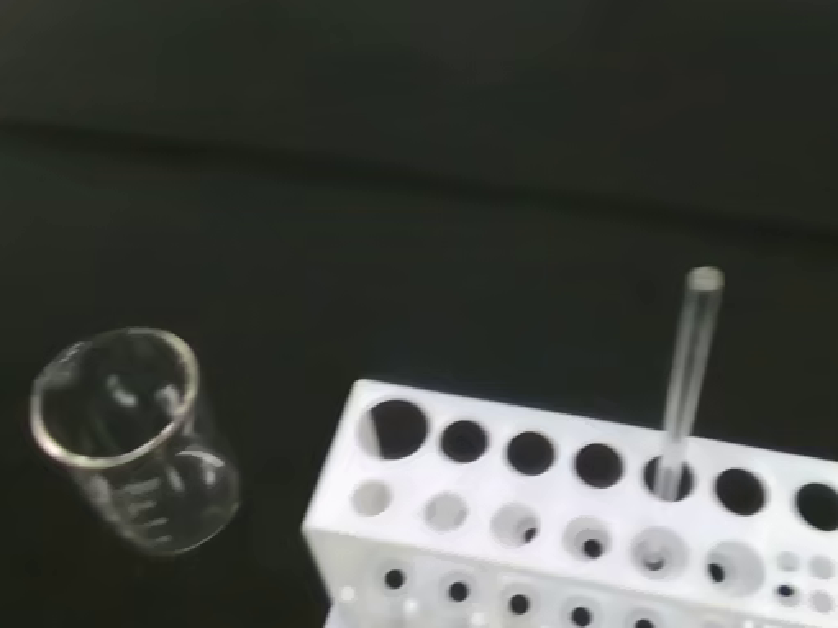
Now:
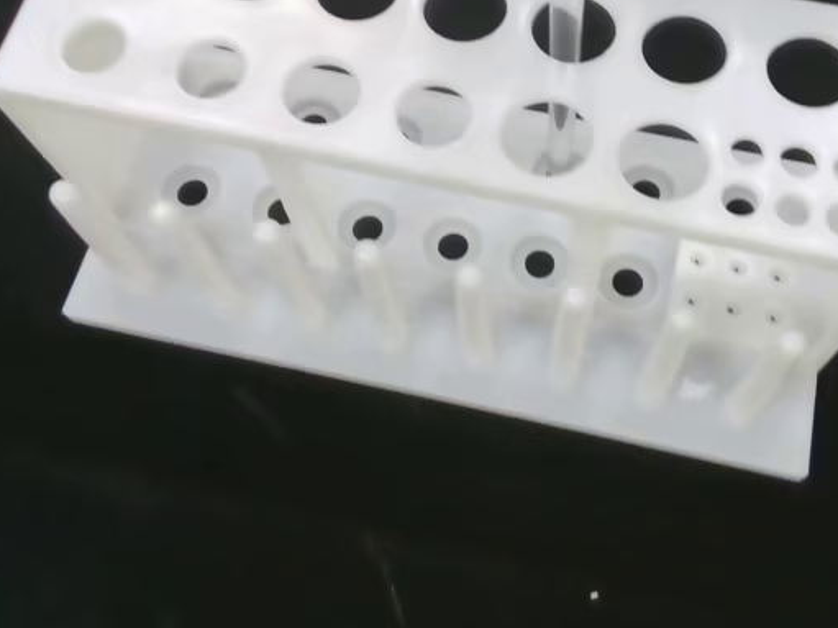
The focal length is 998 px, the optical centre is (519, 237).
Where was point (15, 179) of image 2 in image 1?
[270, 574]
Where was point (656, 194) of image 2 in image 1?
[724, 574]
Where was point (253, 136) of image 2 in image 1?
[475, 557]
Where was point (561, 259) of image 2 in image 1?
[660, 626]
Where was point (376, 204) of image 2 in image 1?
[525, 587]
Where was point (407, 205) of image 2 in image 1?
[547, 588]
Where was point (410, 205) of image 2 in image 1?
[549, 588]
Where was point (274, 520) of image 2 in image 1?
out of view
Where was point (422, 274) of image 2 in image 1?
out of view
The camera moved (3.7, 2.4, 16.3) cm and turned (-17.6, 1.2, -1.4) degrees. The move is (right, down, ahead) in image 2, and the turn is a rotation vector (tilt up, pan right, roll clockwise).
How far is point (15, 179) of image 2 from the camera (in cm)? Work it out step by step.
Match in image 1: (270, 574)
Lens distortion: small
With the camera's turn undone = (270, 574) rotated by (17.6, -1.2, 1.4) degrees = (257, 250)
Shift in x = 257 - 15 = 242 px
Pixels from centre = 257 - 519 = -262 px
Depth = (focal length * move right - pixels from centre * move ahead) / shift = (998 * 3.7 - (-262) * 16.3) / 242 = (3692.6 - (-4270.6)) / 242 = 7963.2 / 242 = 32.9 cm
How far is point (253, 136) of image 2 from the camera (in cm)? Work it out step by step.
Match in image 1: (475, 557)
Lens distortion: small
With the camera's turn undone = (475, 557) rotated by (17.6, -1.2, 1.4) degrees = (453, 239)
Shift in x = 453 - 253 = 200 px
Pixels from centre = 453 - 519 = -66 px
Depth = (focal length * move right - pixels from centre * move ahead) / shift = (998 * 3.7 - (-66) * 16.3) / 200 = (3692.6 - (-1075.8)) / 200 = 4768.4 / 200 = 23.8 cm
